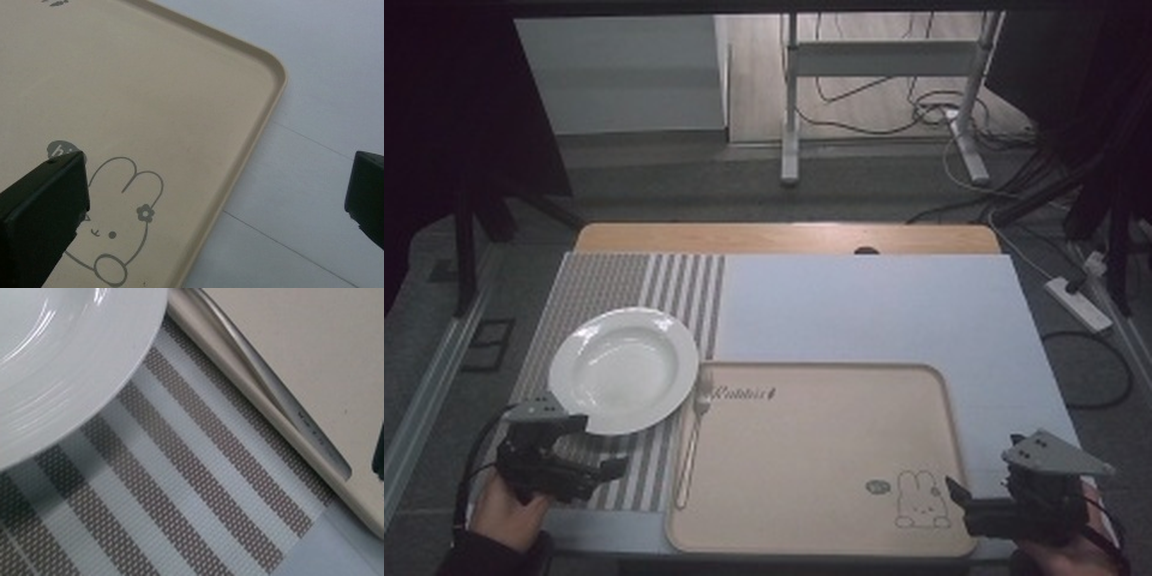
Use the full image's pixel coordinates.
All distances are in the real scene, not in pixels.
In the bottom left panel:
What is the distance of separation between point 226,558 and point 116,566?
0.045 metres

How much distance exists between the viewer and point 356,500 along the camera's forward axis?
7.14 inches

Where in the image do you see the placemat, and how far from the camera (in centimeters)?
(164, 511), 15.7 centimeters

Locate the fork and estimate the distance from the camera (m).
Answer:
[278, 381], 0.198 m

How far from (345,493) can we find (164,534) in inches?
3.43

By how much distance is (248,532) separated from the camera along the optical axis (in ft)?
0.541

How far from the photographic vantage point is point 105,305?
0.156 metres

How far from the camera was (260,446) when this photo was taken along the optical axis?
7.31 inches

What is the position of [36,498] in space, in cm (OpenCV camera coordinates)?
(-5.9, 2.5, 14.2)

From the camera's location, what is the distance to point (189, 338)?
20.0cm

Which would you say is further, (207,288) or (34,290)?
(207,288)

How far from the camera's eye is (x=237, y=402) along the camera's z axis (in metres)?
0.192

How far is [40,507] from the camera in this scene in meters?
0.141

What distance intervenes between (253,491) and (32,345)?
0.115m

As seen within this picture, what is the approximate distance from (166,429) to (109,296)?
0.203 feet

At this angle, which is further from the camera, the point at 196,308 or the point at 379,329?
the point at 379,329

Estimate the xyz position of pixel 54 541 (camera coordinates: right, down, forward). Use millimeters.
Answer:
(-51, 40, 138)

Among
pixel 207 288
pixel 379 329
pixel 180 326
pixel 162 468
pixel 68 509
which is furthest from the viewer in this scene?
pixel 379 329

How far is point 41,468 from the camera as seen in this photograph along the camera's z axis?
0.147 m
